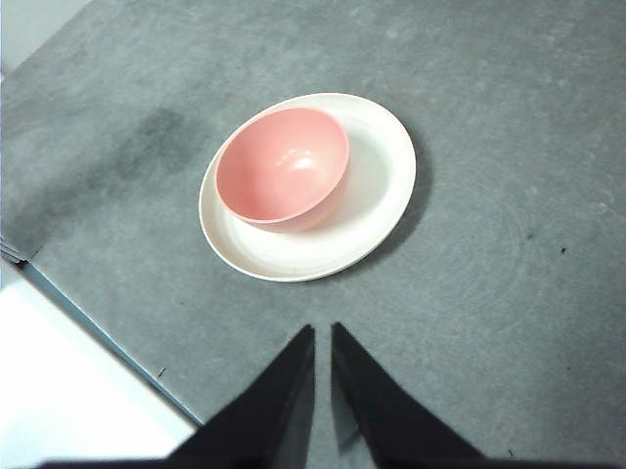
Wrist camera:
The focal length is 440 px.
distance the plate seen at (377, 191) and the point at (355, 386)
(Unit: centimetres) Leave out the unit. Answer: 30.9
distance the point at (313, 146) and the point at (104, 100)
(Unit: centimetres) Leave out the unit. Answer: 33.5
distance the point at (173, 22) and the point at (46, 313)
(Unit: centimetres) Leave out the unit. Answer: 41.8
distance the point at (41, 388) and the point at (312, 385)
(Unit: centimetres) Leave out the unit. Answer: 38.6
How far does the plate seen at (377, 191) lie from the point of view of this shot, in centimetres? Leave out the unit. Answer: 38.5
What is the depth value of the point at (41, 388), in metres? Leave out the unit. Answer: 0.390
